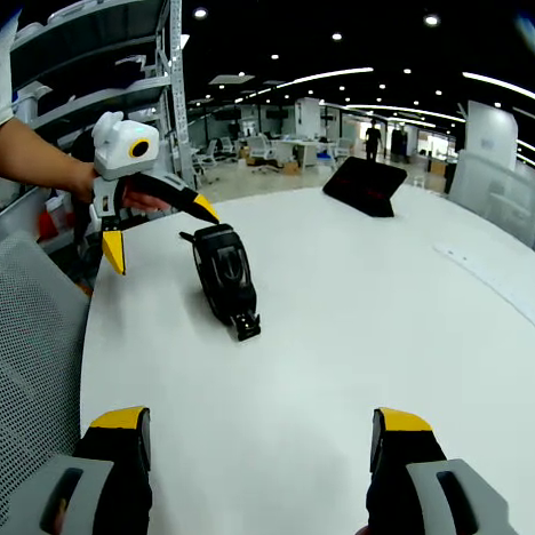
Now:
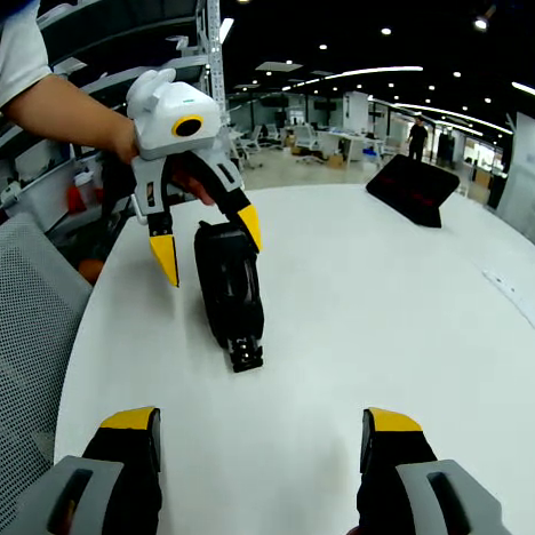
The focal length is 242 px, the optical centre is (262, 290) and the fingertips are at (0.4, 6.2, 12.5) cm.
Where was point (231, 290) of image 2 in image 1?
[232, 272]
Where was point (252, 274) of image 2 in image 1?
[244, 261]
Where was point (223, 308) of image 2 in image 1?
[223, 290]
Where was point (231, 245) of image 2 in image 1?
[225, 240]
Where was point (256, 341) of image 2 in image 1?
[253, 314]
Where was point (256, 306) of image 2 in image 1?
[249, 287]
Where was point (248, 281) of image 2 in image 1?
[242, 267]
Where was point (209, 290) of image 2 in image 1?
[210, 278]
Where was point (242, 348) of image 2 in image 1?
[242, 320]
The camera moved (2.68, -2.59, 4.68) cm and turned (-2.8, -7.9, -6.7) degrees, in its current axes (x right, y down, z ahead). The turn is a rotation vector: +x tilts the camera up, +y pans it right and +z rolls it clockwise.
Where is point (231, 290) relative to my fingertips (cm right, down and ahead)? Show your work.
In image 1: (232, 272)
Lens distortion: small
Without the rotation = (232, 272) rotated by (2.8, 7.9, 6.7) degrees = (268, 259)
Shift in x = 268 - 231 = 37 px
Pixels from centre = 268 - 262 = 6 px
Depth = (focal length × move right - pixels from centre × move ahead) / shift = (242 × 2.68 - 6 × 4.68) / 37 = (648.56 - 28.08) / 37 = 620.48 / 37 = 16.8 cm
Right of the camera = (x - centre x) × depth / focal length = (231 - 262) × 16.8 / 242 = -2.2 cm
Down from the camera = (y - centre y) × depth / focal length = (290 - 290) × 16.8 / 242 = 0.0 cm
Offset = (right, down, depth) - fingertips = (-2.2, 0.0, 16.8) - (0.4, 6.2, 12.5) = (-2.6, -6.2, 4.3) cm
Between the fingers? no
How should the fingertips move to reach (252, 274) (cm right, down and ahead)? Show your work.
In image 1: (244, 261)
Lens distortion: small
Without the rotation = (244, 261) rotated by (2.8, 7.9, 6.7) degrees = (282, 249)
Shift in x = 282 - 252 = 30 px
Pixels from centre = 282 - 262 = 20 px
Depth = (focal length × move right - pixels from centre × move ahead) / shift = (242 × 2.68 - 20 × 4.68) / 30 = (648.56 - 93.6) / 30 = 554.96 / 30 = 18.5 cm
Right of the camera = (x - centre x) × depth / focal length = (252 - 262) × 18.5 / 242 = -0.8 cm
Down from the camera = (y - centre y) × depth / focal length = (274 - 290) × 18.5 / 242 = -1.2 cm
Offset = (right, down, depth) - fingertips = (-0.8, -1.2, 18.5) - (0.4, 6.2, 12.5) = (-1.2, -7.4, 6.0) cm
Between the fingers? no
